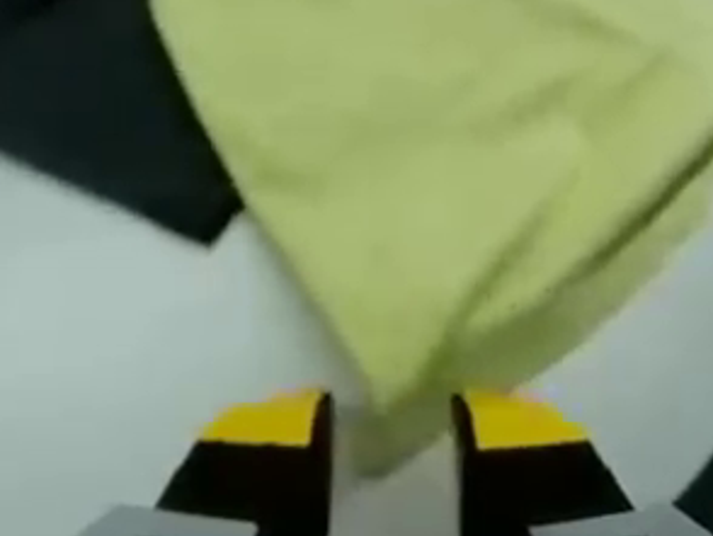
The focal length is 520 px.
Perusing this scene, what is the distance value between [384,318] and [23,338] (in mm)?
106

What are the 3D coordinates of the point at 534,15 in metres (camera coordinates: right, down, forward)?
(0.081, -0.113, 0.204)

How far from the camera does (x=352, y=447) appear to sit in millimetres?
134

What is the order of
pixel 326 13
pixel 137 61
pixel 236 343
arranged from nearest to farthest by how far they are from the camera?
pixel 236 343 < pixel 137 61 < pixel 326 13

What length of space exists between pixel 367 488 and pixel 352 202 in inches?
3.28

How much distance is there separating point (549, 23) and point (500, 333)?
0.149 m

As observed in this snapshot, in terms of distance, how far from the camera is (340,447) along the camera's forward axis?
5.26 inches

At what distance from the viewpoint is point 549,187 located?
0.167 meters

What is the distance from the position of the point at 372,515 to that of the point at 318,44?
0.157 m

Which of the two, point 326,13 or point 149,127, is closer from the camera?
point 149,127

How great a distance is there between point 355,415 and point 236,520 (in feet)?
0.215

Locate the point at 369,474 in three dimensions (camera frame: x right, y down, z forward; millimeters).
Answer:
(3, 56, 132)

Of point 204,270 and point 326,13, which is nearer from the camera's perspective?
point 204,270

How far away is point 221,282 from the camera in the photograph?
0.145m

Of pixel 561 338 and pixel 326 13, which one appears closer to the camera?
pixel 561 338

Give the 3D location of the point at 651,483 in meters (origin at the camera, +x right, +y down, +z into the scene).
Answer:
(0.093, 0.075, 0.139)

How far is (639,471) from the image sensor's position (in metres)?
0.140

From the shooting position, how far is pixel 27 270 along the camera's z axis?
135 millimetres

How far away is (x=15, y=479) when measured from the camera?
114 millimetres

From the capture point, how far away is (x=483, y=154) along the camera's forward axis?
16.9cm

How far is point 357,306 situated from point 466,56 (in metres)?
0.111

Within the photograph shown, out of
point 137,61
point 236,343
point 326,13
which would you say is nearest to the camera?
point 236,343

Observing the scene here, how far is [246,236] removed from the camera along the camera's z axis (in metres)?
0.150
